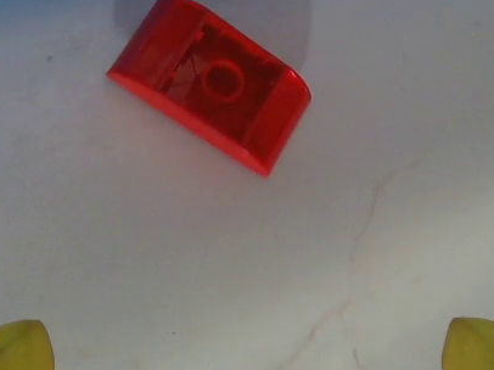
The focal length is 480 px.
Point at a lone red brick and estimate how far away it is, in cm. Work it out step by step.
Location: (211, 82)
Edges: (137, 29), (293, 131)
Apparent size = √((293 − 137)² + (131 − 29)²) = 186 px
Real size ≈ 5.9 cm
Distance = focal length × real size ÷ apparent size = 480 × 5.9 ÷ 186 = 15.2 cm
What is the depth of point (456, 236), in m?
0.194
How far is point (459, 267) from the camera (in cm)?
19.3
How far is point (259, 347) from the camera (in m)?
0.167
